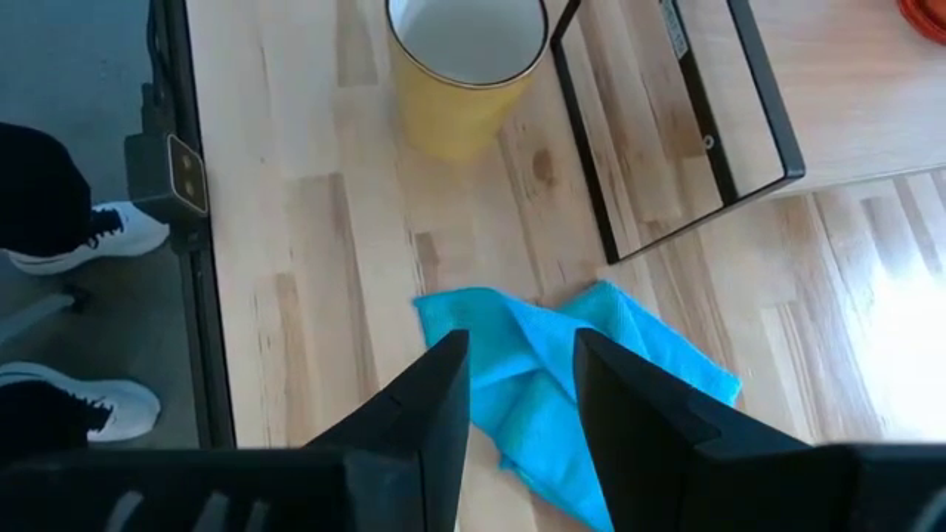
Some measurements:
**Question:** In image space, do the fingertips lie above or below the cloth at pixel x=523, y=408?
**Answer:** Above.

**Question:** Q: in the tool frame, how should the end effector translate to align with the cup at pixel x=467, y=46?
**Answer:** Left: 2.0 centimeters; up: 7.9 centimeters.

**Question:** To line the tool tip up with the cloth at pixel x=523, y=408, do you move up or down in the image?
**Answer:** Down.

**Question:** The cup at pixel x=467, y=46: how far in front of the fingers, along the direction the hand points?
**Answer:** 22.8 centimeters.

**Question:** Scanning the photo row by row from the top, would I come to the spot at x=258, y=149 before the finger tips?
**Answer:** Yes.

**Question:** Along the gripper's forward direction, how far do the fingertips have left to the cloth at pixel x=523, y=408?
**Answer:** 18.3 centimeters.

